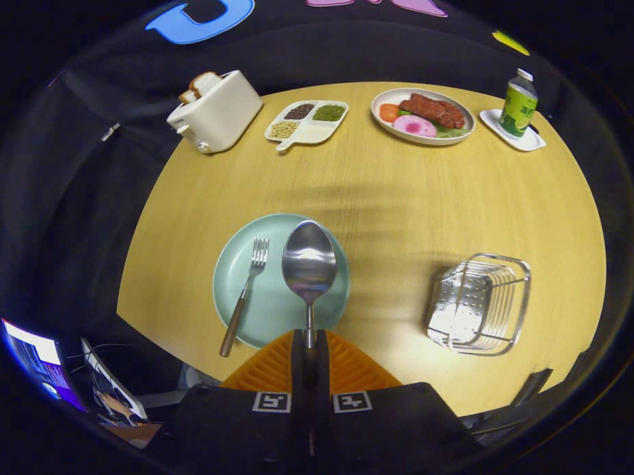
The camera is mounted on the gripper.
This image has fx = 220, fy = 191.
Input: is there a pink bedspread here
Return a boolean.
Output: false
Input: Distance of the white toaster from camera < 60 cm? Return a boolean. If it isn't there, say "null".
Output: true
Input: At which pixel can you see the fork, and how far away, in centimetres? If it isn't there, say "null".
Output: x=243, y=292, 29.6 cm
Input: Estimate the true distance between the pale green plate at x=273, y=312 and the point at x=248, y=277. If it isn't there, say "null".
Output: 7.0 cm
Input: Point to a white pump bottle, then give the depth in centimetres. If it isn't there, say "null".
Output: null
